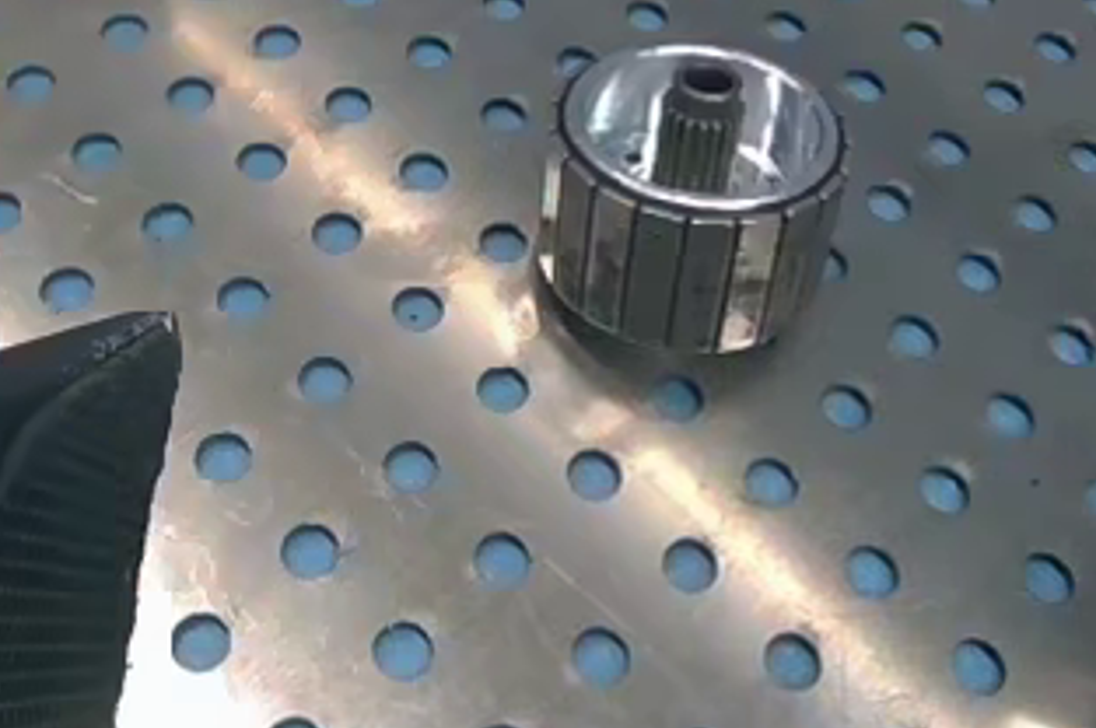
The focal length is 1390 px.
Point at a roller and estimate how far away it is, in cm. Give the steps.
Location: (695, 201)
Edge pixels: (549, 176), (832, 224)
Size in the image = sqrt((832 - 549)**2 + (224 - 176)**2) = 287 px
Actual size ~ 3.7 cm
Distance from the camera = focal length * actual size / size in the image = 1390 * 3.7 / 287 = 17.9 cm
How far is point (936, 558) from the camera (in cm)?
17.8
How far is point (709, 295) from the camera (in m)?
0.17
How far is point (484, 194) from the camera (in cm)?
20.5
